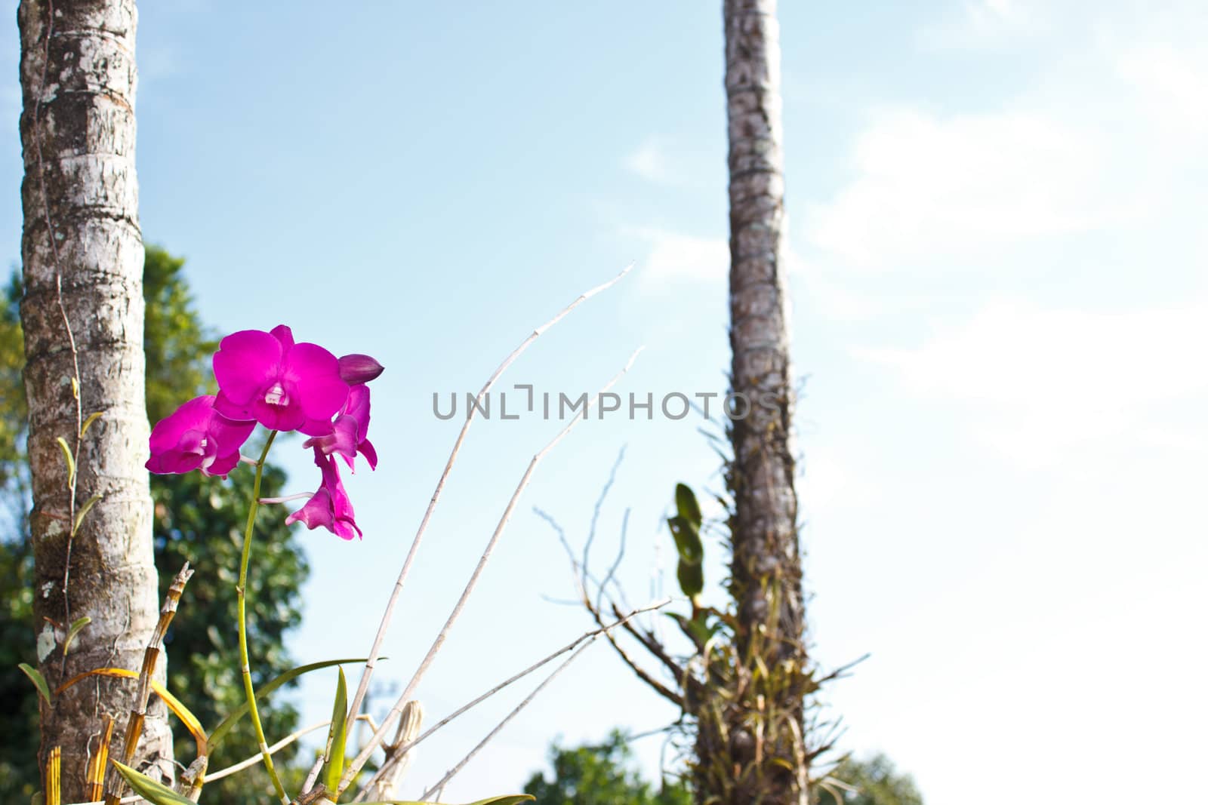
wondering how long the orchid petal near (x=313, y=380) is
(Unit: millimeters) 40 mm
How wide does the magenta bloom near (x=277, y=379) measure? (Unit: millimeters) 68 mm
Does the orchid petal near (x=313, y=380) surpass 60 mm in width? (Y/N) N
I need the actual distance from the orchid petal near (x=313, y=380) to the magenta bloom near (x=277, y=379), not the on-screen one. (Unit: millimeters) 18 mm
